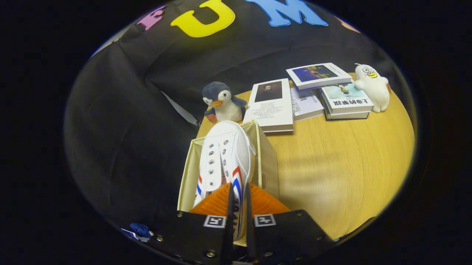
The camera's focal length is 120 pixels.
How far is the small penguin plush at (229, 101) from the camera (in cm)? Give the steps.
Actual size: about 15.6 cm
Opposite edges: (203, 100), (246, 103)
Size in pixels = sqrt((246 - 203)^2 + (103 - 100)^2) = 43 px
Depth = focal length * actual size / size in pixels = 120 * 15.6 / 43 = 43.5 cm
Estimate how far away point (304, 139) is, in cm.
33.9
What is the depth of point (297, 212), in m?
0.064
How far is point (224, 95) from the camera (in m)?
0.384
